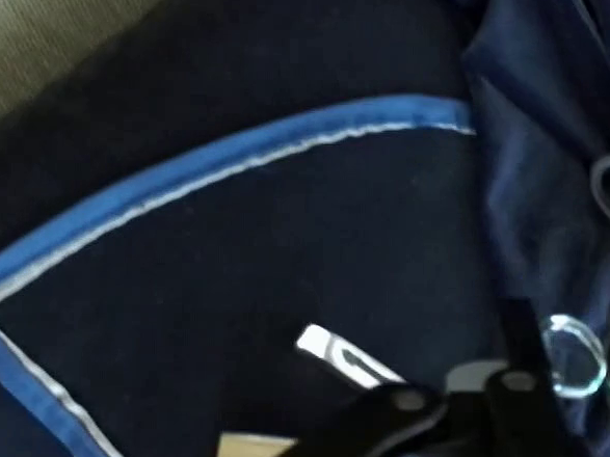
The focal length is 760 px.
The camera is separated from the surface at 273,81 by 36.1 cm.
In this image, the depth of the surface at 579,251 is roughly 32.5 cm.
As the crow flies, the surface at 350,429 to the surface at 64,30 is 40.4 cm.
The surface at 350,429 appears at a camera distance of 11.2 cm.
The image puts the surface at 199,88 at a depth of 36.9 cm.
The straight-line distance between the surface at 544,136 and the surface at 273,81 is 12.7 cm.
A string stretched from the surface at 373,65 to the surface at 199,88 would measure 8.1 cm.
